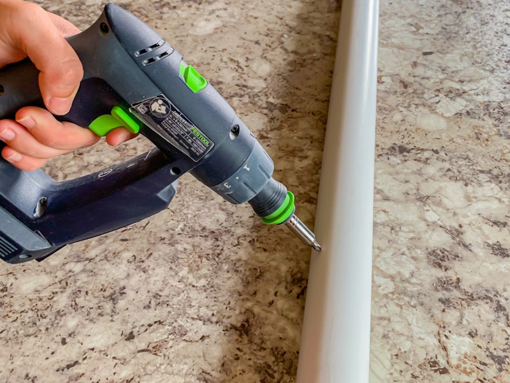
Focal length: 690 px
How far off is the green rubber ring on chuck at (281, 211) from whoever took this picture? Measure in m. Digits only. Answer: 0.405
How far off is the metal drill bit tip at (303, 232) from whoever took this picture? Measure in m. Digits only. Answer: 0.420
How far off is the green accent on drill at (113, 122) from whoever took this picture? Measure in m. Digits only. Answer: 0.367
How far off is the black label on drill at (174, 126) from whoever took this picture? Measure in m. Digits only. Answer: 0.354
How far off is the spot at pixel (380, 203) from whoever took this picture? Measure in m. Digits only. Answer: 0.478
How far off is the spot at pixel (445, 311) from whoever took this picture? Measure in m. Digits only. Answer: 0.424
